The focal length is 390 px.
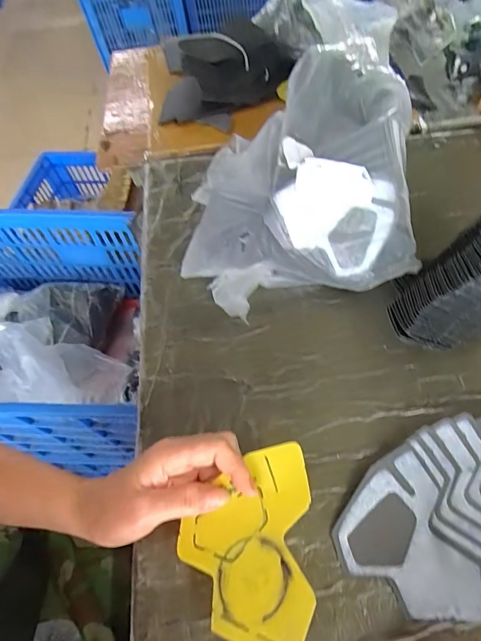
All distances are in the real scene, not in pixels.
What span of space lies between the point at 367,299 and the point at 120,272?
68.5 centimetres

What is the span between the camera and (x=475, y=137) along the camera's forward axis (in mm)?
522

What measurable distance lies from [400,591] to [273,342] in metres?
0.237

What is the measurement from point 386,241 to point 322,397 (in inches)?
6.52

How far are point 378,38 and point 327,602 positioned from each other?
0.602 metres

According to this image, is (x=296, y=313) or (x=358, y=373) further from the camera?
(x=296, y=313)

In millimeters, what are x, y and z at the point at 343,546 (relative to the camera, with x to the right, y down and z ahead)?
(83, 180, 288)

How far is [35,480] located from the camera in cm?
30.4

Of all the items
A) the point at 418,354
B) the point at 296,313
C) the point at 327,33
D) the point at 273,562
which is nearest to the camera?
the point at 273,562

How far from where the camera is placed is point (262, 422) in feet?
1.169

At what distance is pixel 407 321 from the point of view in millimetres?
329

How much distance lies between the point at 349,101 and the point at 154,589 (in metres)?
0.471

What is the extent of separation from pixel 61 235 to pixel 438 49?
0.764m

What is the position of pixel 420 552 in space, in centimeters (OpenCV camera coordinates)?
(13.9, 18.0, 27.2)

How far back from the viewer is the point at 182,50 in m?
0.637

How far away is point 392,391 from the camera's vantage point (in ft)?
1.170

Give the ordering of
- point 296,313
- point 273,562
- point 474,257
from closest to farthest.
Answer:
point 273,562 → point 474,257 → point 296,313

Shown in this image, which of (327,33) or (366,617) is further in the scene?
(327,33)

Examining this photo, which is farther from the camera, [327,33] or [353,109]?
[327,33]

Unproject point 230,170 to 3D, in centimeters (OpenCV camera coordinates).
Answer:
(-0.5, -16.5, 45.7)

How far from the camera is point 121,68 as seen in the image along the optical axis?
1913 mm

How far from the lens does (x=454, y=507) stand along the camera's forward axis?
0.917 ft

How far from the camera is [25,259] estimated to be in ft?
3.155
